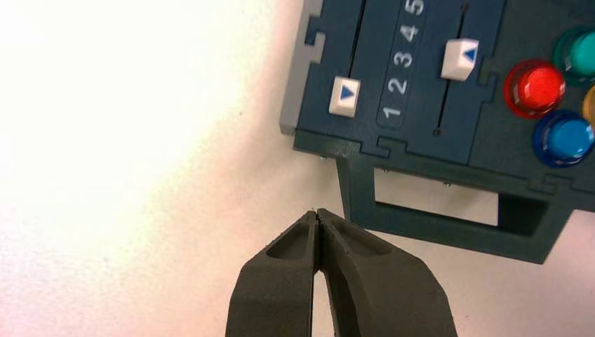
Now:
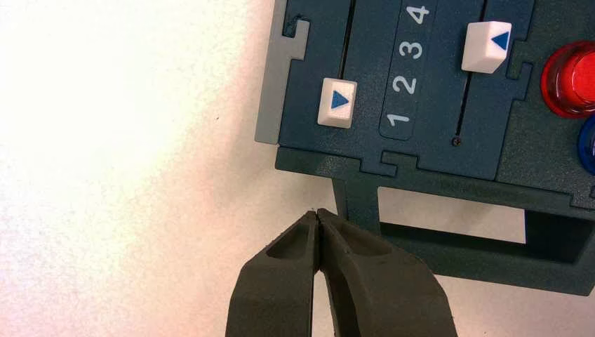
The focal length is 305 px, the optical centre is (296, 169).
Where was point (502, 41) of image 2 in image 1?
[471, 55]
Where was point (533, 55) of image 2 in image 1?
[498, 67]
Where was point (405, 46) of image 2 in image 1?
[398, 57]
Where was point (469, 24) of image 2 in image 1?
[448, 41]
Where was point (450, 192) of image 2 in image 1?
[431, 172]
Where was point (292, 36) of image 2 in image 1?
[312, 45]
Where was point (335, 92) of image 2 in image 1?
[343, 87]
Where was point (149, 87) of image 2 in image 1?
[185, 84]
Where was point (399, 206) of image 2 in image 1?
[393, 198]
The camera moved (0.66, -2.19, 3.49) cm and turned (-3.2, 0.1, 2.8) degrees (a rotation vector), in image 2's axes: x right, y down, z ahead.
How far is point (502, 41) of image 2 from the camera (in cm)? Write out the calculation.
Match in image 1: (471, 55)
Lens distortion: small
With the camera's turn undone = (471, 55) rotated by (3.2, -0.1, -2.8) degrees = (468, 27)
Parallax in x = 468 - 502 = -34 px
Pixels from centre = 468 - 296 = 172 px
Depth = (focal length * move right - pixels from centre * move ahead) / parallax = (305 * 0.66 - 172 * 3.49) / (-34) = (201.3 - 600.28) / (-34) = -398.98 / (-34) = 11.7 cm
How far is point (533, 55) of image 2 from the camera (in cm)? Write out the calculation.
Match in image 1: (498, 67)
Lens distortion: small
With the camera's turn undone = (498, 67) rotated by (3.2, -0.1, -2.8) degrees = (496, 38)
Parallax in x = 496 - 533 = -37 px
Pixels from centre = 496 - 296 = 200 px
Depth = (focal length * move right - pixels from centre * move ahead) / parallax = (305 * 0.66 - 200 * 3.49) / (-37) = (201.3 - 698) / (-37) = -496.7 / (-37) = 13.4 cm
